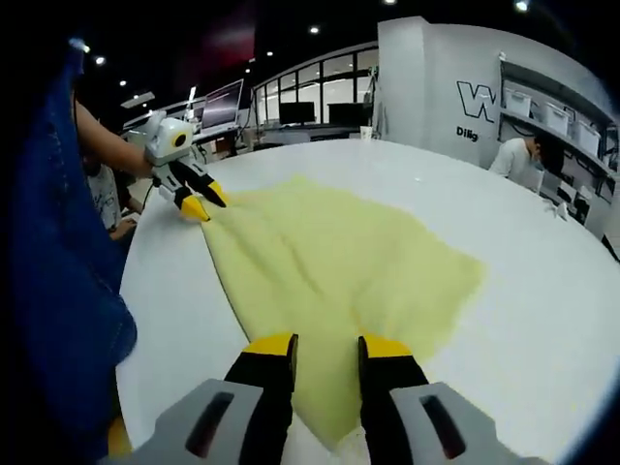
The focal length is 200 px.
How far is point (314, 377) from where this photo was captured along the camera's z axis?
102 mm

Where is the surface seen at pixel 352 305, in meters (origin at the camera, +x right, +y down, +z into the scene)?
(0.023, 0.048, 0.148)

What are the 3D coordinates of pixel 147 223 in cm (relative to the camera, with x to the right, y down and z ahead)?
(-33.0, -3.5, 28.3)

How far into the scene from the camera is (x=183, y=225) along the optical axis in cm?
26.4

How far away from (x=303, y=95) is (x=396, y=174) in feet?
15.809

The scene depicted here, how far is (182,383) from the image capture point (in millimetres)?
87

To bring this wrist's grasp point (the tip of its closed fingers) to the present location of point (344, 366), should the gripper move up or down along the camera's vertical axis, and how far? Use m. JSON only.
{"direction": "down", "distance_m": 0.021}

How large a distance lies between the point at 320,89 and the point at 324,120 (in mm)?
760

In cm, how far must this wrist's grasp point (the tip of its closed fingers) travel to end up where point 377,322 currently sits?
2.9

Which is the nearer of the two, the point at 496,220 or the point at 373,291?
the point at 373,291

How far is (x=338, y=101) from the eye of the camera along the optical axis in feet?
11.344

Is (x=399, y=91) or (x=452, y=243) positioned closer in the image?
(x=452, y=243)

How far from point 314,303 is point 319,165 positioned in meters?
0.440

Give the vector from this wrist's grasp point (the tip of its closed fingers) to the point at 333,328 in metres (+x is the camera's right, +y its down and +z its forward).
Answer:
(-0.003, 0.005, 0.004)

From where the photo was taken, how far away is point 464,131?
1792 millimetres

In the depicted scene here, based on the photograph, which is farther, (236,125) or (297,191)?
(236,125)

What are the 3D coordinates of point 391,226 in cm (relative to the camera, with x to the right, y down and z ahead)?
(8.7, -1.9, 24.1)

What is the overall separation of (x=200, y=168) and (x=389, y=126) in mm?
2671

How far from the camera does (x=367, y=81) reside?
9.302 feet

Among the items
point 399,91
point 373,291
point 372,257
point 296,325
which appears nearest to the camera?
point 296,325

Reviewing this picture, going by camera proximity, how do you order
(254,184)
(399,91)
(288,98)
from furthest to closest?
(288,98), (399,91), (254,184)

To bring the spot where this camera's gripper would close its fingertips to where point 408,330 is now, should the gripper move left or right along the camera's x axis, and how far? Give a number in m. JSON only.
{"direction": "right", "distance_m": 0.050}

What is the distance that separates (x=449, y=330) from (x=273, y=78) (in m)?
6.126

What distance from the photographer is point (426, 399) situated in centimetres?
4.6

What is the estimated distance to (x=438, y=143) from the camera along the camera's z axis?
2083 millimetres

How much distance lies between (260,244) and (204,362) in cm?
13.5

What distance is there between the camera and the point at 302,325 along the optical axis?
0.135 metres
